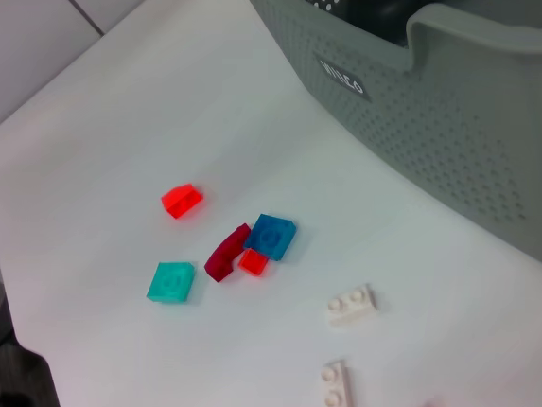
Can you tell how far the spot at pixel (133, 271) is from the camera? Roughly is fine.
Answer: Roughly 51cm.
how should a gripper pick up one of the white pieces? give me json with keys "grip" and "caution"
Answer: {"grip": "close gently on two opposite sides, below the studs", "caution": "it's small, so line up carefully and avoid pushing it along the surface"}
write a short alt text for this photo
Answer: a few small toy bricks lie scattered on a white surface beside a grey plastic basket.
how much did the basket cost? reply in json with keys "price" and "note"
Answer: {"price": null, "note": "can't tell the price from a photo"}
